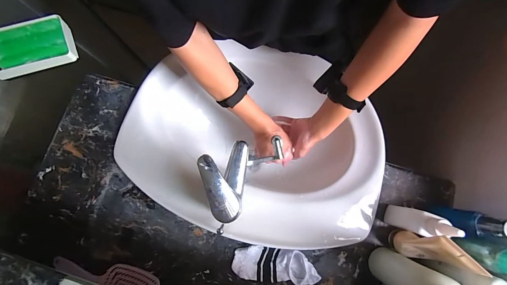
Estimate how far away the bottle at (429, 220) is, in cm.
43.2
